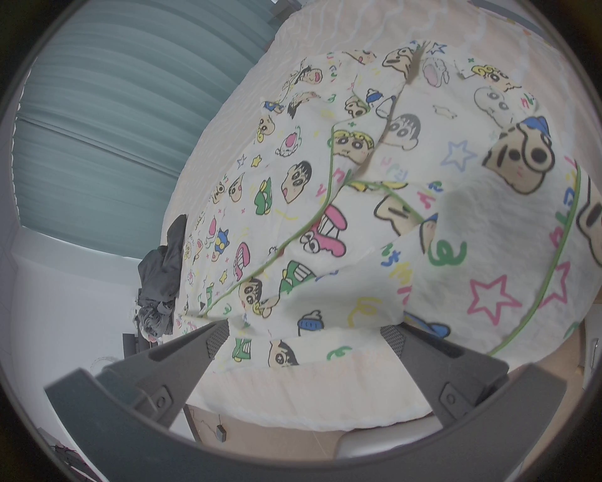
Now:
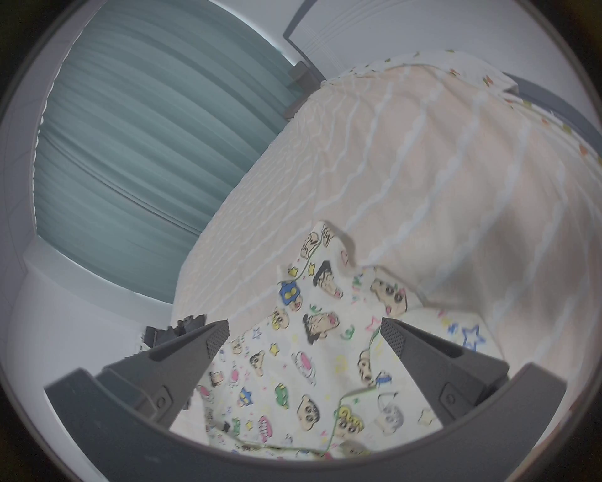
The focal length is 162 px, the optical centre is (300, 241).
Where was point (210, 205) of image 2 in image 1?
[190, 144]
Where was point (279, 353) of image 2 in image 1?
[261, 161]
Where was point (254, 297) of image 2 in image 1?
[236, 149]
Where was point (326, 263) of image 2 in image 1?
[305, 69]
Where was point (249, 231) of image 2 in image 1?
[232, 121]
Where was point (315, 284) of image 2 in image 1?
[296, 85]
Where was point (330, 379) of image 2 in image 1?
[317, 123]
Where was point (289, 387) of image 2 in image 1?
[272, 177]
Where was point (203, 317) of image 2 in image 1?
[185, 217]
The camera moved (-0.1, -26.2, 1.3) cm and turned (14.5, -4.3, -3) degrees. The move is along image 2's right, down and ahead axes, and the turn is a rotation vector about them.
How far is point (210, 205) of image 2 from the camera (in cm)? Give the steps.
In image 1: (190, 144)
Lens distortion: too large to triangulate
Estimated depth ≈ 143.2 cm
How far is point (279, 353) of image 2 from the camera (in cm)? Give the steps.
In image 1: (261, 161)
Lens distortion: too large to triangulate
Estimated depth ≈ 25.0 cm
